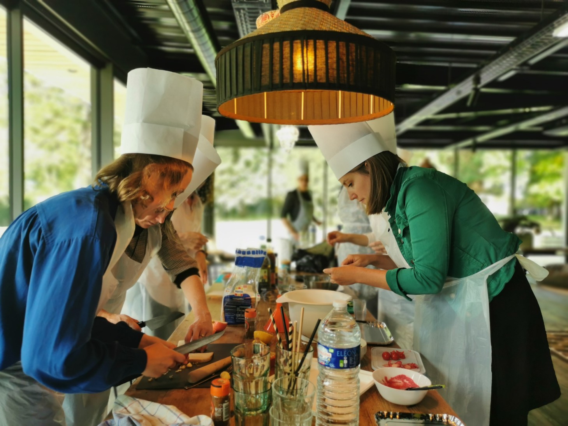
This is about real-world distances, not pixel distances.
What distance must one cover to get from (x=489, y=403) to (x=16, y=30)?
2.86 metres

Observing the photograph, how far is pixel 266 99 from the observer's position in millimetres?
1273

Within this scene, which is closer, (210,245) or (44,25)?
(44,25)

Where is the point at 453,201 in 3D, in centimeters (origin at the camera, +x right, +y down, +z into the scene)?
(62, -4, 151)

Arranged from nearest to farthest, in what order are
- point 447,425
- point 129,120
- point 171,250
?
point 447,425, point 129,120, point 171,250

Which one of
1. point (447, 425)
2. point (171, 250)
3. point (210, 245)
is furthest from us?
point (210, 245)

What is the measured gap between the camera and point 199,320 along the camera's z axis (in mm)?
1586

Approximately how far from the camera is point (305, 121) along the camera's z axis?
4.22 ft

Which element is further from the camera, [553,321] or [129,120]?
[553,321]

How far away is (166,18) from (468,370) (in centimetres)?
341

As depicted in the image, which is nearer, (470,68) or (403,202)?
(403,202)

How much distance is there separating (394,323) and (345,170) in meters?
1.26

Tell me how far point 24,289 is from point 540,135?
10065mm

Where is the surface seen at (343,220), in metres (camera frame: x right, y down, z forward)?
(0.56, 0.07, 3.85)

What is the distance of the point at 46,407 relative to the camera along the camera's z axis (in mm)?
1211

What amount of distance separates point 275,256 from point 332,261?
0.96 m

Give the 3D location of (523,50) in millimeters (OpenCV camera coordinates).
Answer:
(1898, -1290, 3252)

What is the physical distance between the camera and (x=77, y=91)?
3422 millimetres

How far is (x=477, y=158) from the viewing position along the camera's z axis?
29.7 feet

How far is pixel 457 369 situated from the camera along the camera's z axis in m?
1.55

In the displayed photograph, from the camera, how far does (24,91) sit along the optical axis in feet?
7.50

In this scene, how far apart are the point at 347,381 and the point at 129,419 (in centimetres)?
54

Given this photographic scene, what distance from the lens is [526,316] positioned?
152 cm
